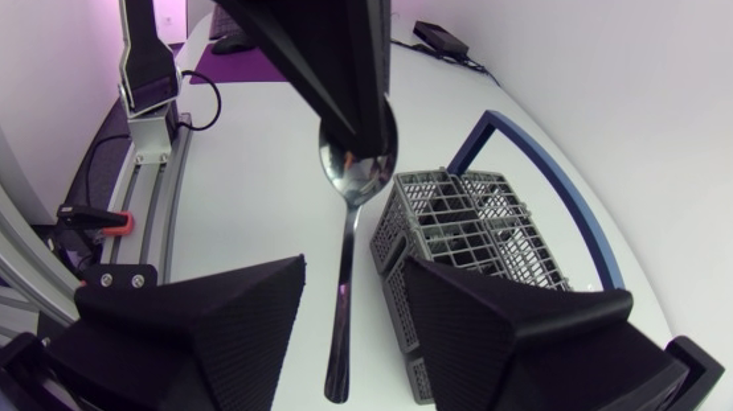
(1) ok so the spot at pixel (543, 8) and the spot at pixel (520, 135), which one is further away from the camera in this shot
(A) the spot at pixel (543, 8) (B) the spot at pixel (520, 135)
Solution: (A) the spot at pixel (543, 8)
(2) What is the depth value of the spot at pixel (512, 165)?
(A) 33.4 centimeters (B) 58.4 centimeters (C) 102.1 centimeters (D) 178.5 centimeters
Solution: (B) 58.4 centimeters
(3) What depth does the camera see the spot at pixel (265, 120) at?
(A) 279.3 centimeters (B) 88.2 centimeters (C) 49.5 centimeters (D) 156.9 centimeters
Solution: (C) 49.5 centimeters
